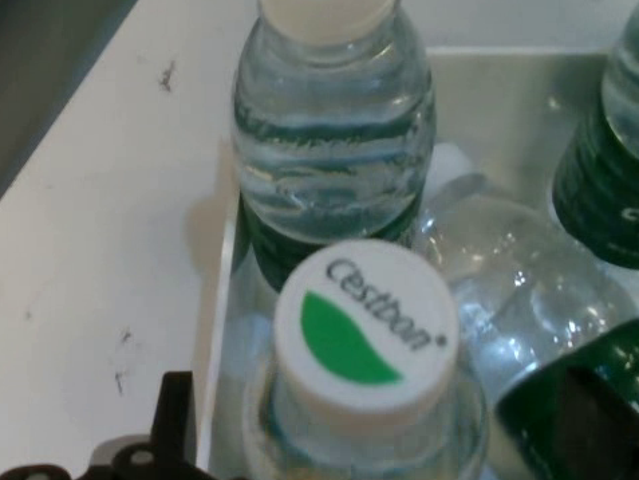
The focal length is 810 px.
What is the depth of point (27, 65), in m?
0.698
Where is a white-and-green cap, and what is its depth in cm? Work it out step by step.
Position in the image: (366, 330)
Edge pixels: (367, 240), (367, 435)
Apparent size = 435 − 240 = 195 px
Real size ≈ 3.4 cm
Depth = focal length × real size ÷ apparent size = 810 × 3.4 ÷ 195 = 14.1 cm
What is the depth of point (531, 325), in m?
0.272
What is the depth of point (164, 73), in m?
0.404
